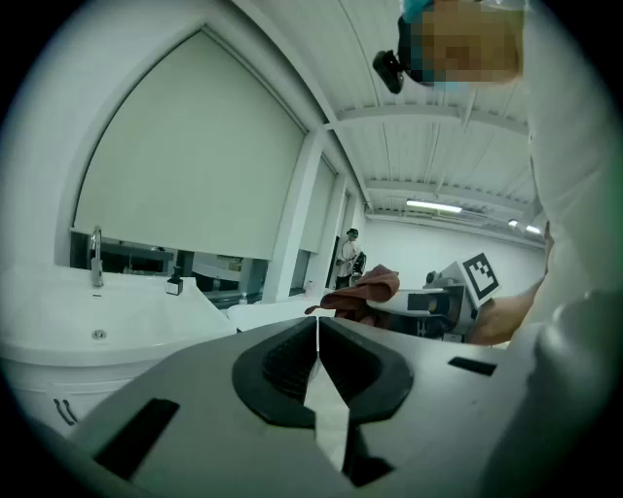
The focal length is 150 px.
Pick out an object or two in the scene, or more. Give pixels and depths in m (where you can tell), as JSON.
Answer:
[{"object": "sink cabinet", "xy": [88, 340]}, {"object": "cloth", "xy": [362, 291], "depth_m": 0.176}]

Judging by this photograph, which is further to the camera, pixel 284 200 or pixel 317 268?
pixel 317 268

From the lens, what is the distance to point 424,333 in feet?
0.51

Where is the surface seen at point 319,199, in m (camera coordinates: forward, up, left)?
(1.926, 0.659, -0.057)

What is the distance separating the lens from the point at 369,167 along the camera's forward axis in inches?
86.44

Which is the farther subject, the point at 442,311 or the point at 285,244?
the point at 285,244

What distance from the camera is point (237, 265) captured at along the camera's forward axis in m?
1.57

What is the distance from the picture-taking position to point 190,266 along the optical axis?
0.83 metres

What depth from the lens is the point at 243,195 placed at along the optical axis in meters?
1.04

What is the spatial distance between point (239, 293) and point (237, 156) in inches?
52.61

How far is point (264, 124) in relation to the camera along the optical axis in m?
1.01

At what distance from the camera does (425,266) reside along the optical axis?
284.5 centimetres

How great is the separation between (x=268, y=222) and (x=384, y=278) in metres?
1.29

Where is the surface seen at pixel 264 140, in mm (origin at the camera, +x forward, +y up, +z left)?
(1061, 932, 441)

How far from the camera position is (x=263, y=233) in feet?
4.25

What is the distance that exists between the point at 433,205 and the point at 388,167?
1.14m

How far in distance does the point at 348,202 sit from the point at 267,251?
1.91m

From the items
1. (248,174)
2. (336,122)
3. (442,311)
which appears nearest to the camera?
(442,311)
